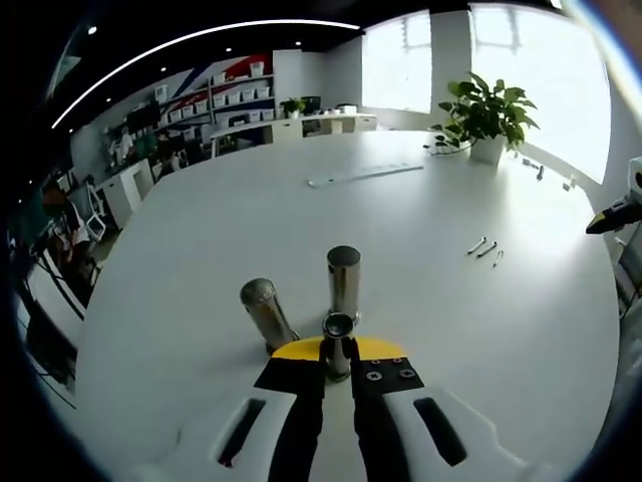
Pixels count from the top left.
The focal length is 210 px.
Can you tell how far pixel (242, 248) is from the camera? Round it.
~9 inches
Find any free pins. Give the pixel, then the depth in inches. Answer 'None' if you can't see it.
(266, 312), 4 inches
